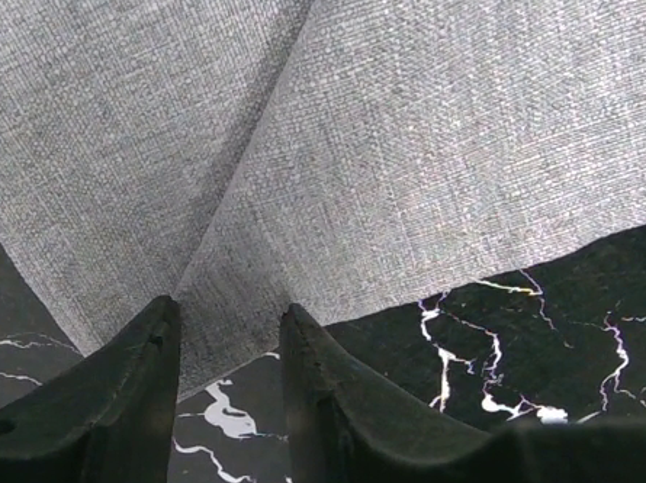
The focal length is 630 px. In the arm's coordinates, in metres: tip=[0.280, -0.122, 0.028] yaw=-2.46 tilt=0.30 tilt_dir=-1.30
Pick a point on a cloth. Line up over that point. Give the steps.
Cloth: pixel (323, 95)
Where the gripper would land: (225, 304)
Offset right in the picture ≈ 0.020 m
Offset up in the picture ≈ 0.051 m
Picture right, in the arm's axes = (cos(yaw), sin(yaw)) = (cos(-2.46), sin(-2.46)) = (-0.777, -0.630)
Picture up, in the arm's axes = (-sin(yaw), cos(yaw)) = (0.630, -0.777)
Move = offset right × picture right + offset up × picture up = 0.020 × (-0.777, -0.630) + 0.051 × (0.630, -0.777) = (0.017, -0.052) m
New position = tip + move = (0.280, -0.122) + (0.017, -0.052) = (0.297, -0.174) m
Distance to move = √(0.017² + (-0.052)²) = 0.055 m
Already lined up (within 0.02 m)? 0.055 ≥ 0.02, so no
